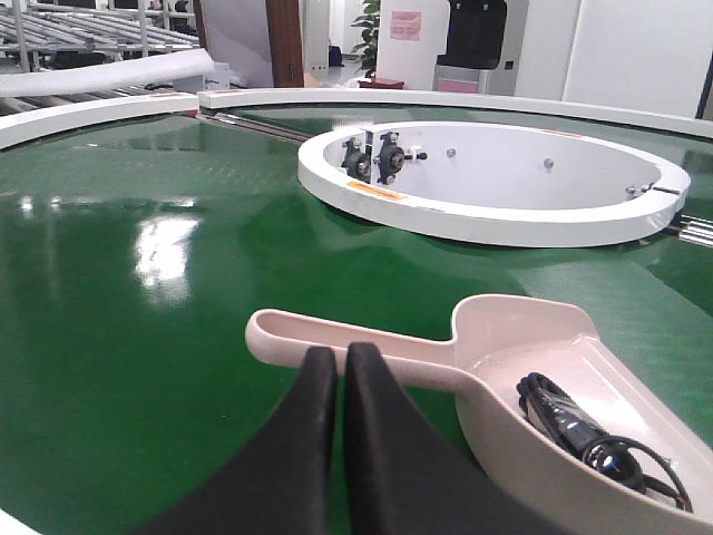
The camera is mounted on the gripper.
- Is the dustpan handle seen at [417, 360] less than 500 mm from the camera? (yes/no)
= yes
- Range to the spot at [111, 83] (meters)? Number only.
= 1.637
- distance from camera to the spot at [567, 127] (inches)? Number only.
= 57.3
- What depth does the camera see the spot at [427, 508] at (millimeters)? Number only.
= 68
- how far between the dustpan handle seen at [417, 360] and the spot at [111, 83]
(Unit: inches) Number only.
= 63.6
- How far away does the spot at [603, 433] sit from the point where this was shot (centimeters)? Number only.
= 31.6
